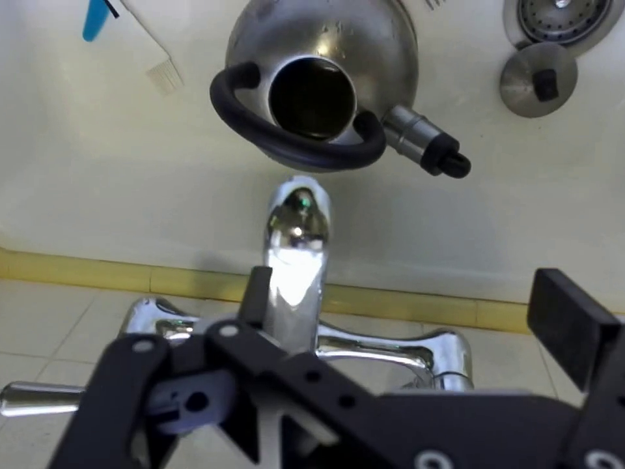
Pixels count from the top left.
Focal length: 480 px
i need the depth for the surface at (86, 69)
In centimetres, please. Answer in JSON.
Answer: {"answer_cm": 53.9}
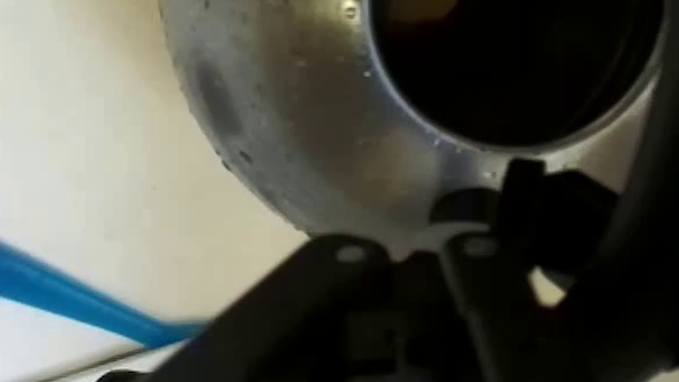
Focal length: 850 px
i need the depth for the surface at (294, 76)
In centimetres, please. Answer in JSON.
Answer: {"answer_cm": 20.2}
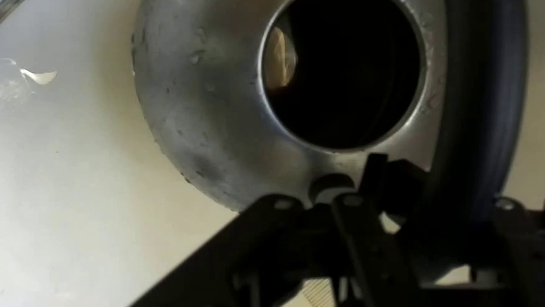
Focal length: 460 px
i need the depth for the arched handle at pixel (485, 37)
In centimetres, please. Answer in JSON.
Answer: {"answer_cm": 9.5}
